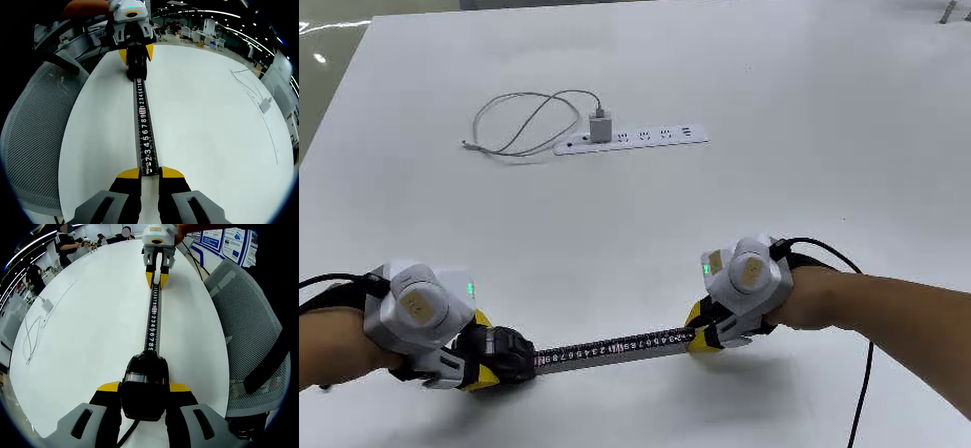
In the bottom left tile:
depth separation pixel (80, 379) to pixel (105, 295) - 0.103 m
depth separation the black tape measure seen at (145, 372) to pixel (223, 355) - 0.089 m
depth separation pixel (108, 391) to pixel (164, 303) - 0.148 m
depth separation pixel (148, 307) to pixel (198, 261) - 1.860 m
